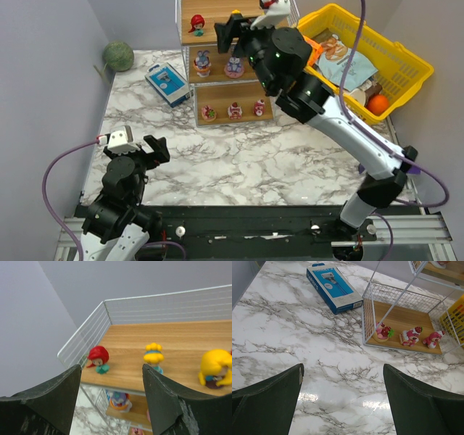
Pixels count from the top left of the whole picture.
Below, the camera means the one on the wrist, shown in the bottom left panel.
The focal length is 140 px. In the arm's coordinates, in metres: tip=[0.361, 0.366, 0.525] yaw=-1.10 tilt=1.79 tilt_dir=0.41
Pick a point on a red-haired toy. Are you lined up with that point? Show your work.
Red-haired toy: at (98, 359)
Going straight down, the gripper lands at: (129, 410)
Error right in the image ≈ -0.038 m
Error up in the image ≈ 0.075 m
Image right, in the arm's axes = (cos(yaw), sin(yaw)) = (cos(-1.10), sin(-1.10)) = (0.454, -0.891)
Image up, in the arm's axes = (-sin(yaw), cos(yaw)) = (0.891, 0.454)
Move = error right × image right + error up × image up = -0.038 × (0.454, -0.891) + 0.075 × (0.891, 0.454) = (0.050, 0.068) m
Target = tip + move = (0.361, 0.366) + (0.050, 0.068) = (0.411, 0.434) m
Length of the move = √(0.050² + 0.068²) = 0.084 m
Lined up (within 0.02 m)? 0.084 ≥ 0.02, so no
